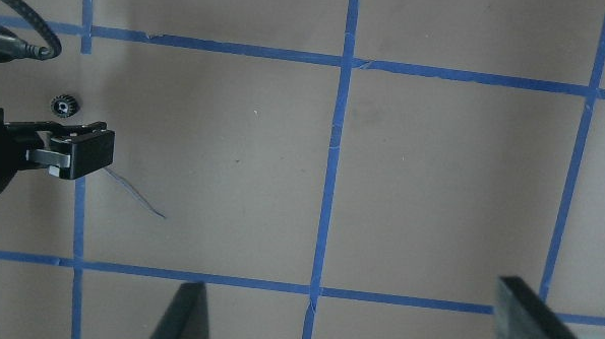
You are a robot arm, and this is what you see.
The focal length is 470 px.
What's the depth to the small black toothed bearing gear @ (x=65, y=107)?
A. 64.7 centimetres
B. 45.0 centimetres
Answer: B
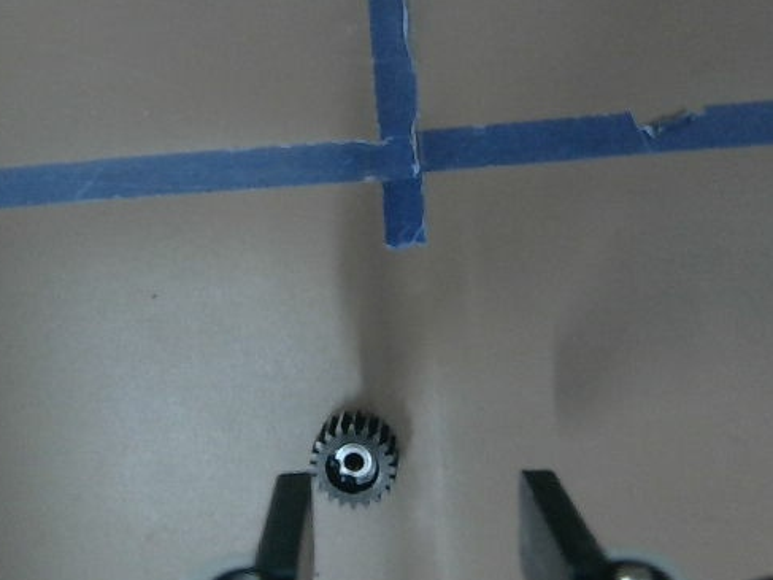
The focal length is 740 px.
What's the depth to the small bearing gear @ (x=354, y=455)?
A. 18.3 centimetres
B. 12.9 centimetres
Answer: A
